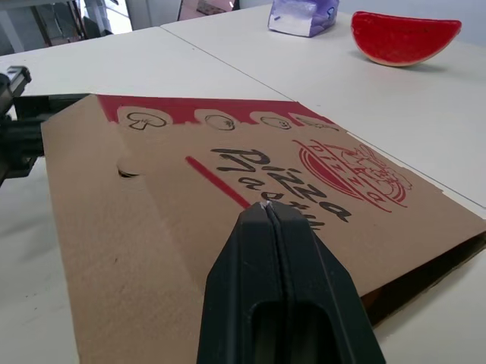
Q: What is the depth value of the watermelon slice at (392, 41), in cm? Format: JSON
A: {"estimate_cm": 41.4}
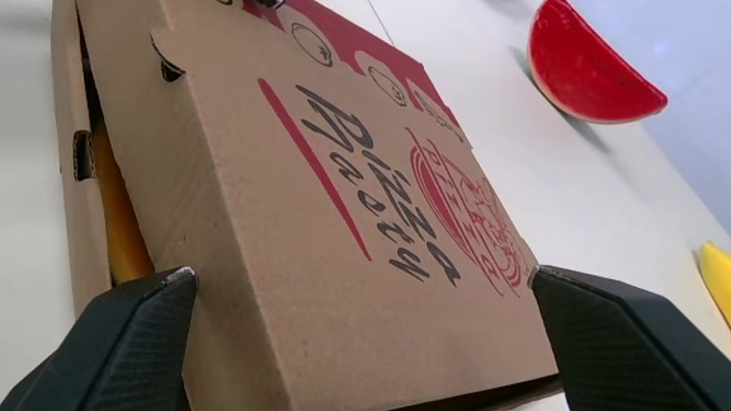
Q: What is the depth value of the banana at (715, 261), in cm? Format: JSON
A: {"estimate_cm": 41.5}
